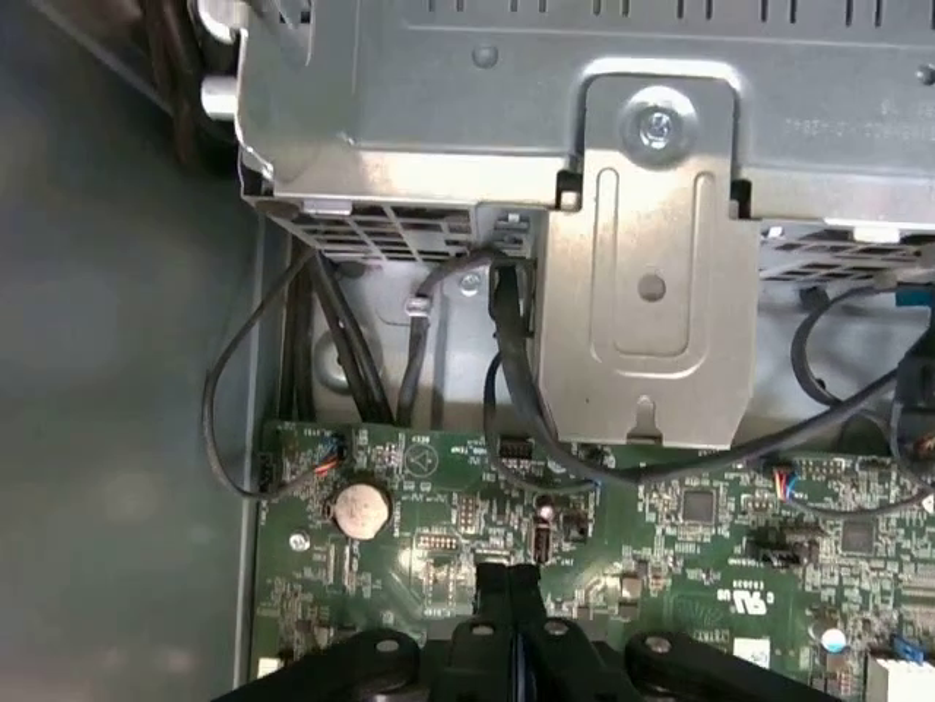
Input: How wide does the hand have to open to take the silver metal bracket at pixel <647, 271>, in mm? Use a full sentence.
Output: Measured across, the silver metal bracket at pixel <647, 271> comes to 49 mm.
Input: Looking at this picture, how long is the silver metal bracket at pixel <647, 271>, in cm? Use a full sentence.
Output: At full length, the silver metal bracket at pixel <647, 271> measures close to 8.1 cm.
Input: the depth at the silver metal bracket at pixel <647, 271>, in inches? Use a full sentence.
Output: Relative to the camera, the silver metal bracket at pixel <647, 271> sits at a depth of 5.1 in.
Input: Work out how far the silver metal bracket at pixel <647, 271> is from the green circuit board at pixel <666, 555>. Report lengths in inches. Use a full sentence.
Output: The silver metal bracket at pixel <647, 271> and the green circuit board at pixel <666, 555> sit about 5.0 in from each other.
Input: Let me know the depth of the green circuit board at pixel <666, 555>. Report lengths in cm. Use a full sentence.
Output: The depth of the green circuit board at pixel <666, 555> is 21.1 cm.
